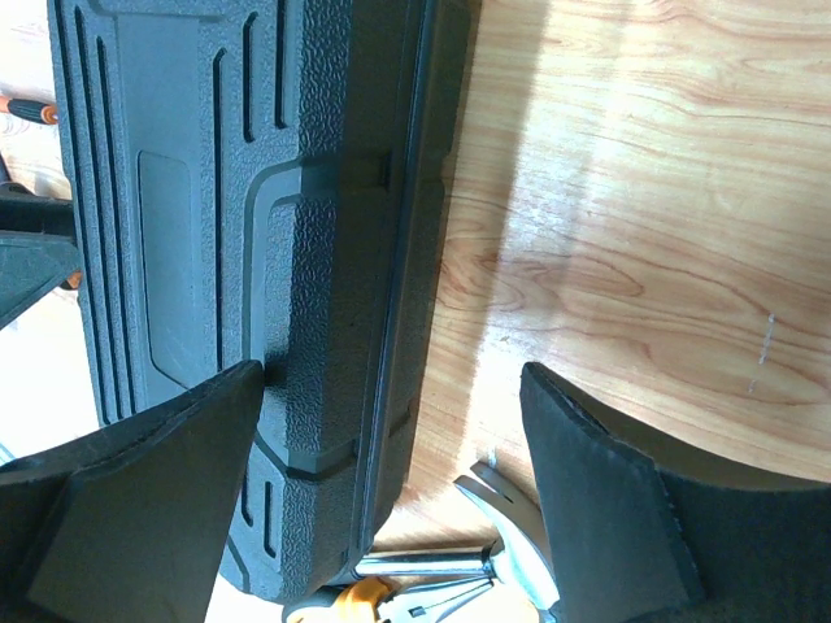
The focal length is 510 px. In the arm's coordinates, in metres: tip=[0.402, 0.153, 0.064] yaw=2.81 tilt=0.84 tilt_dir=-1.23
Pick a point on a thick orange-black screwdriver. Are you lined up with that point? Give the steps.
Thick orange-black screwdriver: pixel (33, 110)
Where the gripper would land if lowered straight down: (465, 336)
Offset right in the image ≈ -0.310 m
Offset up in the image ≈ 0.101 m
Image right, in the arm's axes = (cos(yaw), sin(yaw)) = (cos(2.81), sin(2.81)) = (-0.946, 0.326)
Image up, in the arm's axes = (-sin(yaw), cos(yaw)) = (-0.326, -0.946)
Move = offset right · image right + offset up · image up = -0.310 · (-0.946, 0.326) + 0.101 · (-0.326, -0.946) = (0.260, -0.197) m
Target = tip + move = (0.402, 0.153) + (0.260, -0.197) = (0.662, -0.044) m
Distance to move = √(0.260² + (-0.197)²) = 0.326 m
Lined up (within 0.02 m)? 0.326 ≥ 0.02, so no
